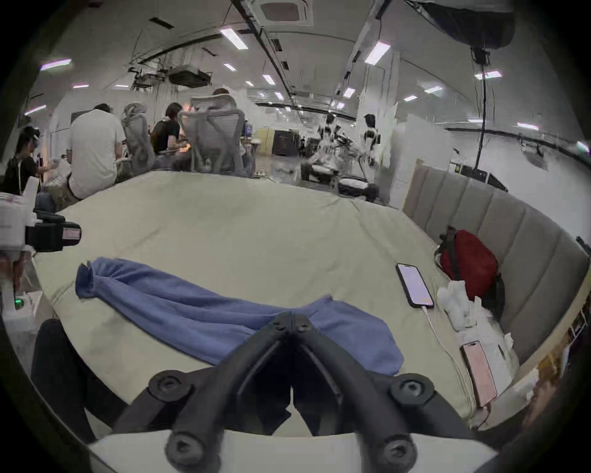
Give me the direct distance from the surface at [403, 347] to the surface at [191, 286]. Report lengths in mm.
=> approx. 394mm
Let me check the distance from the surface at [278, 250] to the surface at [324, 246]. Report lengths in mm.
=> approx. 136mm
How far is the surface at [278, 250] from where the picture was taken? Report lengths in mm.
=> approx. 441mm
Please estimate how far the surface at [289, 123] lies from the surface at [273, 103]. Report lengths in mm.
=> approx. 1101mm
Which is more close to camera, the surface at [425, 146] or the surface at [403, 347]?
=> the surface at [403, 347]
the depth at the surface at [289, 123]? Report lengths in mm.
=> approx. 6183mm
